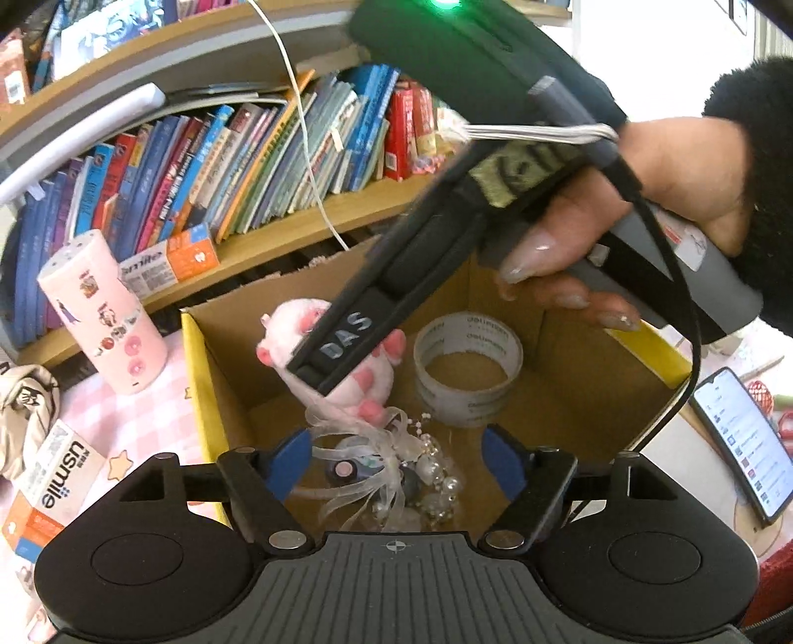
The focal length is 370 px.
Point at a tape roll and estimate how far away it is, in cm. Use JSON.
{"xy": [464, 332], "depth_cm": 31.1}
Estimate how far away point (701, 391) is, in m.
0.266
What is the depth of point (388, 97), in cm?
42.8
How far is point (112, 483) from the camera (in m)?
0.252
